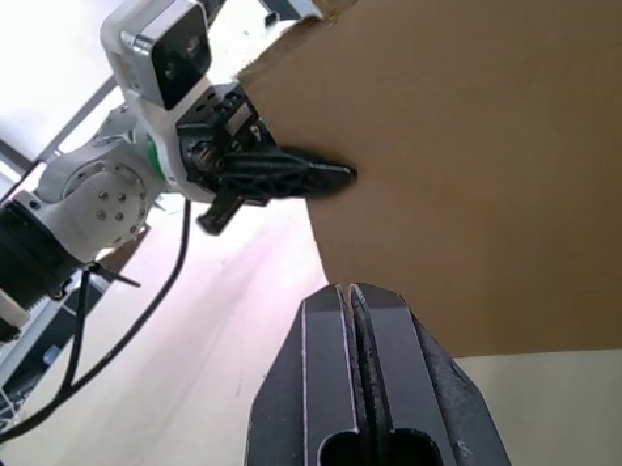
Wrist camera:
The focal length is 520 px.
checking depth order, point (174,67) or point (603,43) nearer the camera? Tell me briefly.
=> Point (603,43), I think.
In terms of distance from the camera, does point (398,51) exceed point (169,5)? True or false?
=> false
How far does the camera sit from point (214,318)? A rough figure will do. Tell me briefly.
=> Roughly 42 centimeters.
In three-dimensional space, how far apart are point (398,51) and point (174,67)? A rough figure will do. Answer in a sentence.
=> They're about 11 centimeters apart.
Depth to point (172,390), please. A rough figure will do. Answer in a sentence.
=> I'd estimate 39 centimeters.
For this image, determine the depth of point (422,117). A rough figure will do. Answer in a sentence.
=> That's 18 centimeters.
